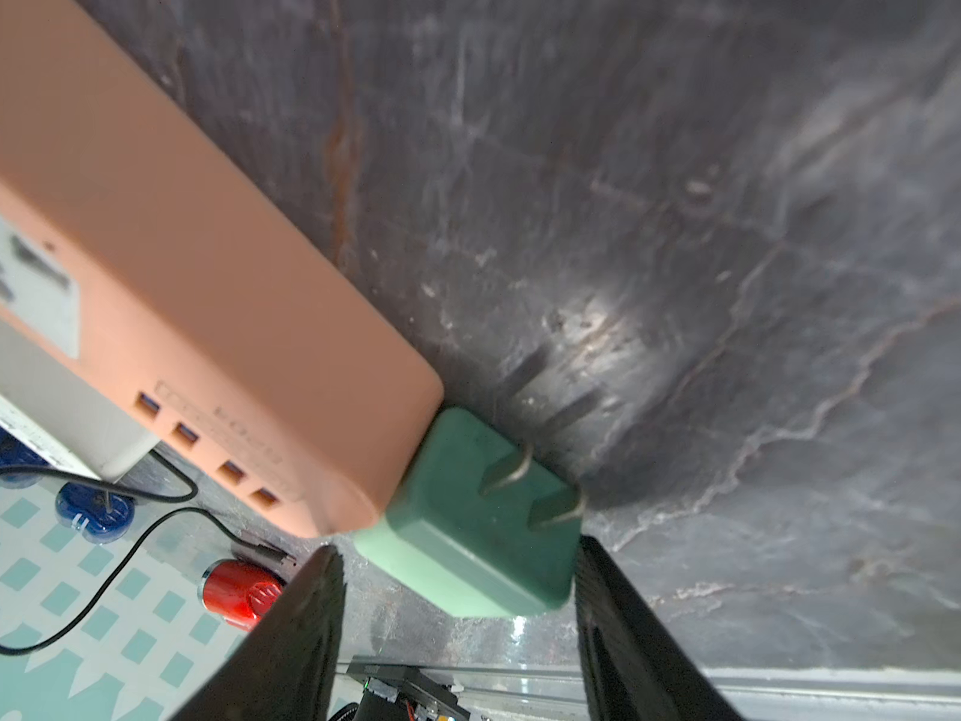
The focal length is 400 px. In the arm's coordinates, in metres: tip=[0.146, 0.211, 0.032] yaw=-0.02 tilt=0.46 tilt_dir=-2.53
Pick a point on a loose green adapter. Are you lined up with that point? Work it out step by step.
Loose green adapter: pixel (474, 519)
Where the gripper would land: (457, 579)
Gap right in the picture: about 0.003 m
Gap up in the picture: about 0.021 m
Picture right, in the arm's axes = (cos(yaw), sin(yaw)) = (cos(-0.02), sin(-0.02)) = (1.000, -0.020)
Picture up, in the arm's axes = (-sin(yaw), cos(yaw)) = (0.020, 1.000)
Move = gap right * picture right + gap up * picture up = 0.003 * (1.000, -0.020) + 0.021 * (0.020, 1.000) = (0.003, 0.021) m
New position = tip + move = (0.146, 0.211) + (0.003, 0.021) = (0.149, 0.232) m
Distance to move = sqrt(0.003^2 + 0.021^2) = 0.021 m
Lined up (within 0.02 m)? 0.021 >= 0.02, so no
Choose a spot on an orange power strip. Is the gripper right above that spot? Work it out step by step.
Orange power strip: pixel (137, 281)
Where the gripper would land: (457, 579)
Gap right in the picture: about -0.056 m
Gap up in the picture: about 0.064 m
Picture right, in the arm's axes = (cos(yaw), sin(yaw)) = (cos(-0.02), sin(-0.02)) = (1.000, -0.020)
Picture up, in the arm's axes = (-sin(yaw), cos(yaw)) = (0.020, 1.000)
Move = gap right * picture right + gap up * picture up = -0.056 * (1.000, -0.020) + 0.064 * (0.020, 1.000) = (-0.055, 0.065) m
New position = tip + move = (0.146, 0.211) + (-0.055, 0.065) = (0.091, 0.276) m
Distance to move = sqrt((-0.055)^2 + 0.065^2) = 0.085 m
Lined up (within 0.02 m)? 0.085 >= 0.02, so no
